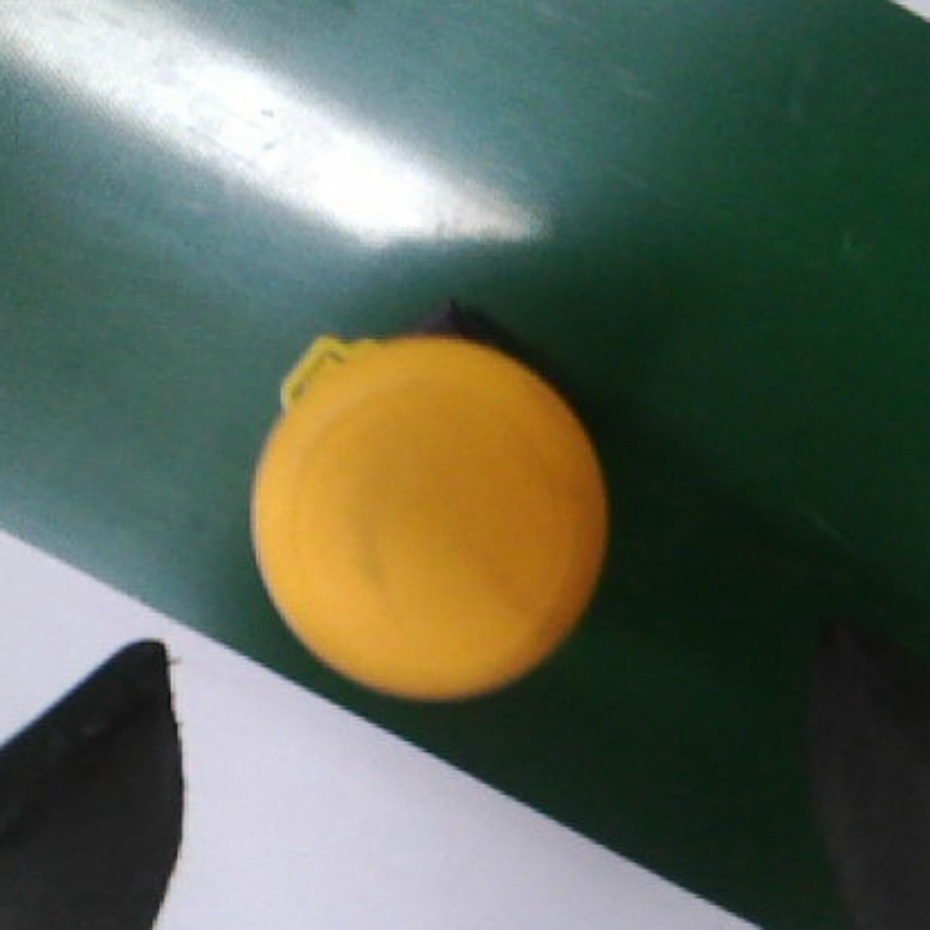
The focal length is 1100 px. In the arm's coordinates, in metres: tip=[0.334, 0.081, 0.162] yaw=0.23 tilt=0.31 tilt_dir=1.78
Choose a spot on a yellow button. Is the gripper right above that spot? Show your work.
Yellow button: at (432, 513)
Going straight down, the gripper lands at: (513, 688)
Offset right in the picture ≈ -0.009 m
Offset up in the picture ≈ 0.020 m
Picture right, in the arm's axes = (cos(yaw), sin(yaw)) = (cos(0.23), sin(0.23)) = (0.974, 0.228)
Picture up, in the arm's axes = (-sin(yaw), cos(yaw)) = (-0.228, 0.974)
Move = offset right · picture right + offset up · picture up = -0.009 · (0.974, 0.228) + 0.020 · (-0.228, 0.974) = (-0.013, 0.017) m
New position = tip + move = (0.334, 0.081) + (-0.013, 0.017) = (0.321, 0.098) m
Length of the move = √((-0.013)² + 0.017²) = 0.021 m
Lined up (within 0.02 m)? 0.021 ≥ 0.02, so no
